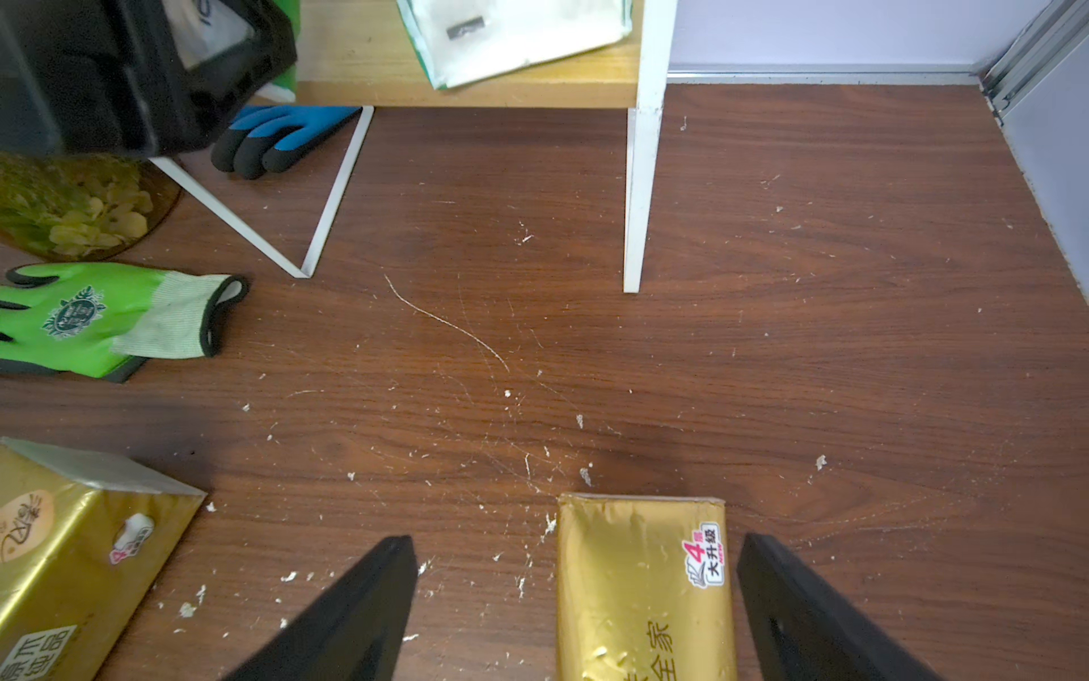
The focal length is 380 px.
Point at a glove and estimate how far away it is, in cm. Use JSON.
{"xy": [270, 135], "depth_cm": 39.4}
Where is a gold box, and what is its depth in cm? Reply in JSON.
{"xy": [644, 625], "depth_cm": 16.7}
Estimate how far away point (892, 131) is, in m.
0.380
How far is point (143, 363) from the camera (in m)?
0.320
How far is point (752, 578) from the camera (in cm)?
8.9
